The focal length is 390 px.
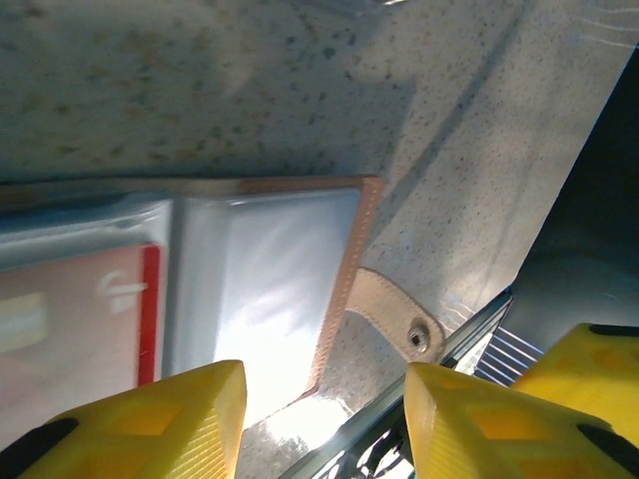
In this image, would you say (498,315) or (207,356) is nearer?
(207,356)

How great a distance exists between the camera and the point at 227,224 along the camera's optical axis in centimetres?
9.3

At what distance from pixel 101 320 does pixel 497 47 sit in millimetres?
198

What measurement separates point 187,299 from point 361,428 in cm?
27.7

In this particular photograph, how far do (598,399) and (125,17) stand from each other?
0.475 ft

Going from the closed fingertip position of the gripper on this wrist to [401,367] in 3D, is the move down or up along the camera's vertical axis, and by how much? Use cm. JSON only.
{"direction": "down", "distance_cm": 7.3}

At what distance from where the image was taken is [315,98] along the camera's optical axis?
11.2cm

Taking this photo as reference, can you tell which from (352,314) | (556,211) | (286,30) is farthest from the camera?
(556,211)

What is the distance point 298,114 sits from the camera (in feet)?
0.361

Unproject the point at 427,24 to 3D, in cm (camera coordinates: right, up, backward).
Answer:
(3.8, 7.5, -13.5)

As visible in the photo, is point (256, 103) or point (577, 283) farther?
point (577, 283)

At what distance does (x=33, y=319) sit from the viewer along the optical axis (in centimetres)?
6.7

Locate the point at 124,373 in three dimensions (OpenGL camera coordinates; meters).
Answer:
(-0.045, -0.031, -0.088)

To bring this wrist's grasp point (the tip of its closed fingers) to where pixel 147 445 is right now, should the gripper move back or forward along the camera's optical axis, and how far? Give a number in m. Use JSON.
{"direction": "back", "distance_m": 0.036}

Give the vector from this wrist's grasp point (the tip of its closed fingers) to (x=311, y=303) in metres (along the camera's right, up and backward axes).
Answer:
(-0.004, 0.011, -0.044)

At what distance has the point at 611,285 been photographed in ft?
1.736

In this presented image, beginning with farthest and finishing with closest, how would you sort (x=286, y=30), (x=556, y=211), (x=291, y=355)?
1. (x=556, y=211)
2. (x=291, y=355)
3. (x=286, y=30)

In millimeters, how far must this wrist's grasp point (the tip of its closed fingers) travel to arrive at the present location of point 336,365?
130

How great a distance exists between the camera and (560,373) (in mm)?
106

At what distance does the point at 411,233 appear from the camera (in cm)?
20.9

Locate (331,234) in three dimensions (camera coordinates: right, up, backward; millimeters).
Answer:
(4, 2, -125)

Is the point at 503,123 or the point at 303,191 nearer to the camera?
the point at 303,191

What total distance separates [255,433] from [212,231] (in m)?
0.132

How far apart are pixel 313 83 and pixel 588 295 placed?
0.599 metres

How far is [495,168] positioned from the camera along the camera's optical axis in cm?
26.2

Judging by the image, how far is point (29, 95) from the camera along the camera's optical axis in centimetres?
6.4

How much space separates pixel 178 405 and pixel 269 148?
0.225 feet
